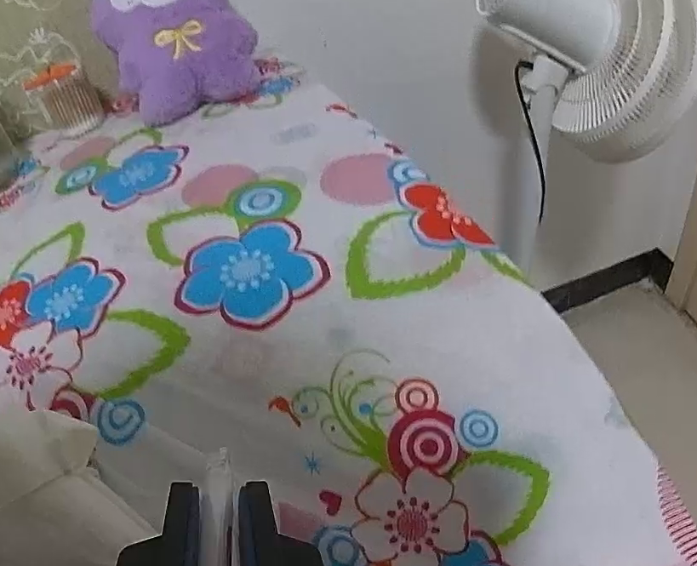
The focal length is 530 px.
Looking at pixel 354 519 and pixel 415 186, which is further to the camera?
pixel 415 186

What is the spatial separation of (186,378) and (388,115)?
22.71 inches

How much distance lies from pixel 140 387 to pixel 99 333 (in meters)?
0.053

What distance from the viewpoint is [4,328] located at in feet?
0.882

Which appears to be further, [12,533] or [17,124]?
[17,124]

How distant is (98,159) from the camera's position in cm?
42.5

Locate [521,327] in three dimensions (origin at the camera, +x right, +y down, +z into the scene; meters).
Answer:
(0.078, 0.017, 0.226)

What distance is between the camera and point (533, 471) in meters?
0.175

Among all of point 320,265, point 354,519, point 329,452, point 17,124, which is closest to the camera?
point 354,519

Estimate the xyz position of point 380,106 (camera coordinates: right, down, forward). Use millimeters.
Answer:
(54, -243, 700)

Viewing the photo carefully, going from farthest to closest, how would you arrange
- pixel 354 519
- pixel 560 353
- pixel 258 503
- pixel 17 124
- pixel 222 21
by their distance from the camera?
pixel 17 124 → pixel 222 21 → pixel 560 353 → pixel 354 519 → pixel 258 503

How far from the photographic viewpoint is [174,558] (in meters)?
0.078

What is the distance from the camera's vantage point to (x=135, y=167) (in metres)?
0.392

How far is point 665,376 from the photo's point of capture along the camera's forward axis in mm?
1033

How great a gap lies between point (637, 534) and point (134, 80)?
19.52 inches

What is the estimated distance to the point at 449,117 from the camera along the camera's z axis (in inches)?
29.50

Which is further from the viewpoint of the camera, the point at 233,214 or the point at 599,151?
the point at 599,151

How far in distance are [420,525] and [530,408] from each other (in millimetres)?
65

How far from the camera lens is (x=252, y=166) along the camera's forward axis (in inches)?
14.13

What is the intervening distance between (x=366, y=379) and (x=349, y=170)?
16.7cm

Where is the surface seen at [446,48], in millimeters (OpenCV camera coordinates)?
(152, -327, 679)

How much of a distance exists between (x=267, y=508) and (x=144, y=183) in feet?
1.065

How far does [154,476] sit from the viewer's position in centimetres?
18.7
